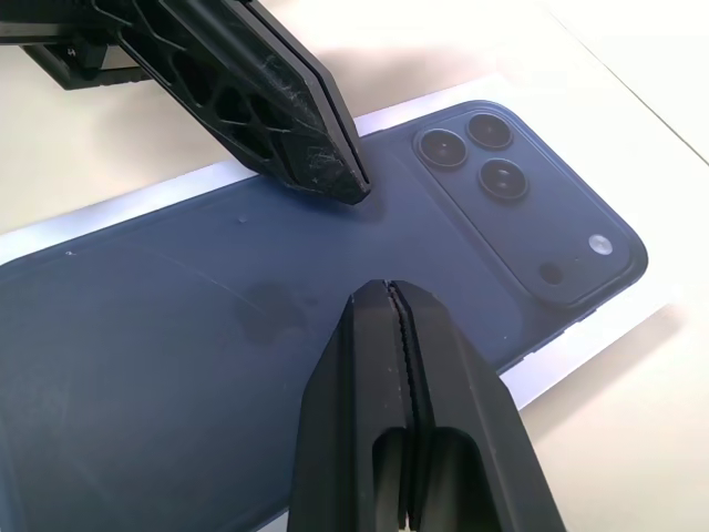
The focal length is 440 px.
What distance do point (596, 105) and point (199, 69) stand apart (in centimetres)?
18.2

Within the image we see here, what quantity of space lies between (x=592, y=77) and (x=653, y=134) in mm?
42

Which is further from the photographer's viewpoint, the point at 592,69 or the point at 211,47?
the point at 592,69

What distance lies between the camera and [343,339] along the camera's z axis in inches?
2.97

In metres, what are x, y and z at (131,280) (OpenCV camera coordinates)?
(-0.049, 0.003, 0.099)

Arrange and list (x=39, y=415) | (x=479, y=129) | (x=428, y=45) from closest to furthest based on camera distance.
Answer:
(x=39, y=415), (x=479, y=129), (x=428, y=45)

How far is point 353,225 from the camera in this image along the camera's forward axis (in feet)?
0.370

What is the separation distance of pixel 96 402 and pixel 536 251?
0.109 metres

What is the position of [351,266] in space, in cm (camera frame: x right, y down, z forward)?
(0.1, 0.0, 10.7)

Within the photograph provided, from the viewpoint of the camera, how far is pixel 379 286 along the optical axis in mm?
98

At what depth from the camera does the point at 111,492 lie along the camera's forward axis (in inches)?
3.09

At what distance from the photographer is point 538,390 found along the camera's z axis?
0.319 feet

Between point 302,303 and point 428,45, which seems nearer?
point 302,303

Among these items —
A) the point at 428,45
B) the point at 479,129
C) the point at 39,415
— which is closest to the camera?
the point at 39,415

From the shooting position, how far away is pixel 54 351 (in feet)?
0.296

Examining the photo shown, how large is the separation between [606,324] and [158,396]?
0.104 meters

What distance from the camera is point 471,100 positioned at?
0.143 metres

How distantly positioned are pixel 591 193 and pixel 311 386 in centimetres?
10.4

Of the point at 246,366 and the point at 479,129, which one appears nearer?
the point at 246,366

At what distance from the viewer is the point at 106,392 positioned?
8.7 cm

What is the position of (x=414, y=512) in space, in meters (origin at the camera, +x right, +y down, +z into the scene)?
(0.010, 0.037, 0.065)

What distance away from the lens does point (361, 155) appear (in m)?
0.114
